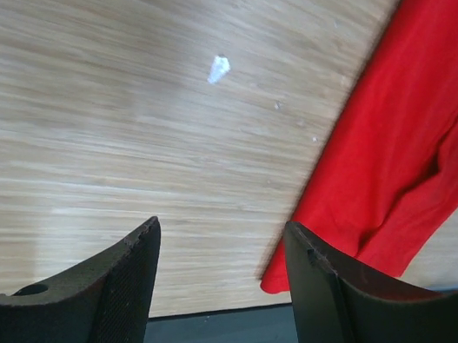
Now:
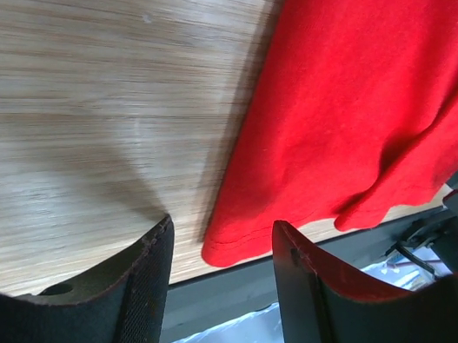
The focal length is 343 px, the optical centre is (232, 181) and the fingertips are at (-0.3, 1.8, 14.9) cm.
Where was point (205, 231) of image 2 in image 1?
[266, 268]
